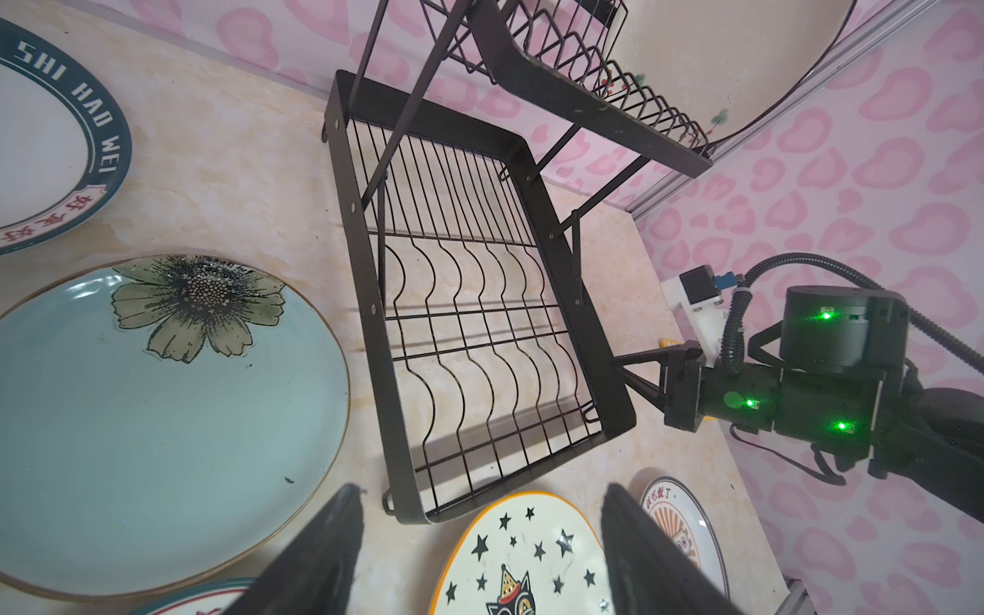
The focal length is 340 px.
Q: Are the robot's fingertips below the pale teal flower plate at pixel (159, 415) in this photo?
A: yes
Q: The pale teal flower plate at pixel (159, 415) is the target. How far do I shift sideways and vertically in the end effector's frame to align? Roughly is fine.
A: left 21 cm, down 8 cm
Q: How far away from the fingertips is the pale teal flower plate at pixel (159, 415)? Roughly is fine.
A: 25 cm
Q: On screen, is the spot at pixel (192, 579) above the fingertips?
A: no
